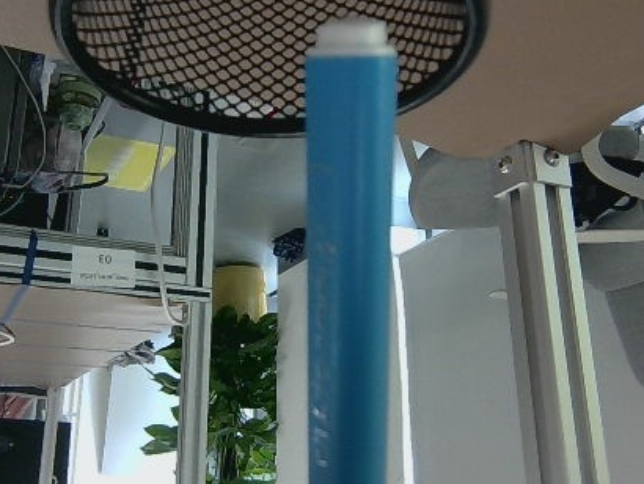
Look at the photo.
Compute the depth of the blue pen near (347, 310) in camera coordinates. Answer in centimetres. approximately 10.8 centimetres
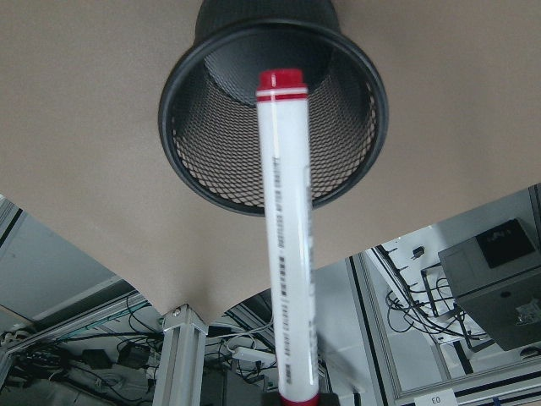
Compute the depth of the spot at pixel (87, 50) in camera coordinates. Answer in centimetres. approximately 23.6 centimetres
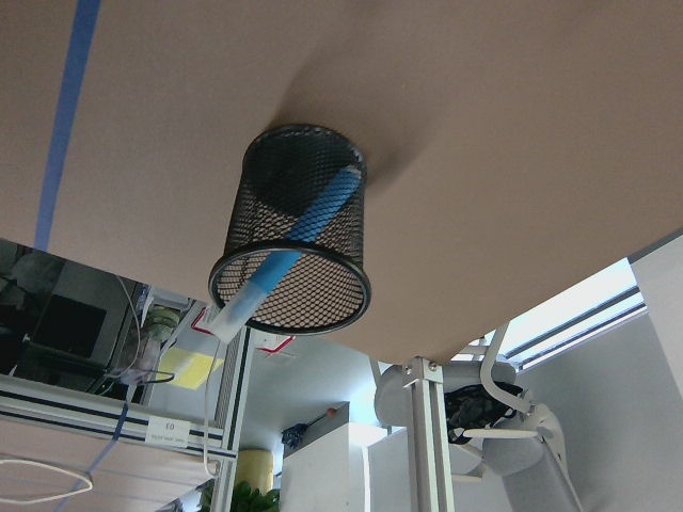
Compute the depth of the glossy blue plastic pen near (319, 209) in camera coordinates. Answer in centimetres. approximately 27.4 centimetres
